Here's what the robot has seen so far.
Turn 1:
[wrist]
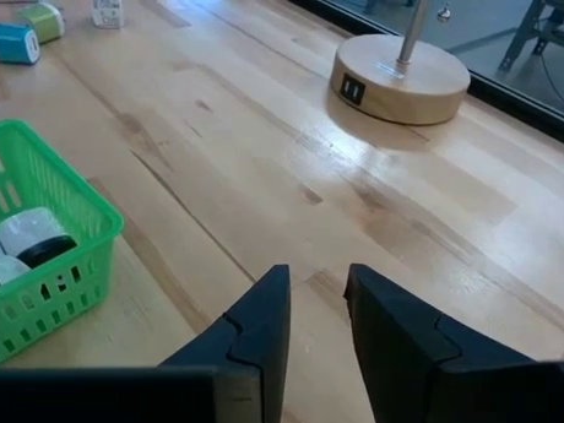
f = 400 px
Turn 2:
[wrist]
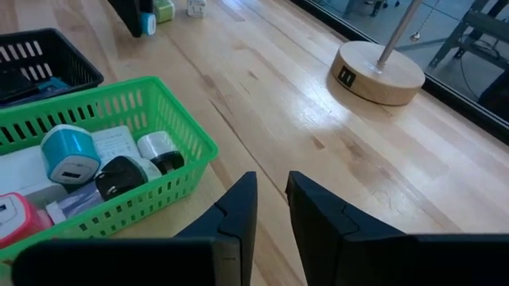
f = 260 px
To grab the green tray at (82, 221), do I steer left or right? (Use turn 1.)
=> left
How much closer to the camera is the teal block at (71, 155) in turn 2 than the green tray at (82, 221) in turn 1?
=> 0.027 m
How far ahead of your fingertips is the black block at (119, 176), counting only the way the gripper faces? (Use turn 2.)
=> 0.052 m
